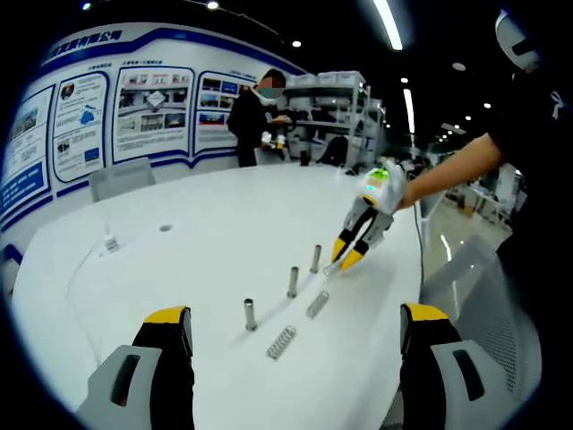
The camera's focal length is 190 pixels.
**Question:** Give me the range from the camera to pixel (183, 261). Report lengths in mm. Roughly is fine. Return JSON.
**Answer:** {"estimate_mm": 339}

**Question:** distance from camera to pixel (359, 335)? Report lengths in mm. Roughly is fine. Return JSON.
**Answer:** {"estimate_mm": 228}

**Question:** How far off is pixel (247, 295) from whoever took this picture? Report lengths in mm. Roughly is fine. Return JSON.
**Answer:** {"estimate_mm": 288}

**Question:** How far off is pixel (359, 335) from pixel (264, 339)? Report lengths in mm. Roughly is fine. Return JSON.
**Answer:** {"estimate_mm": 136}

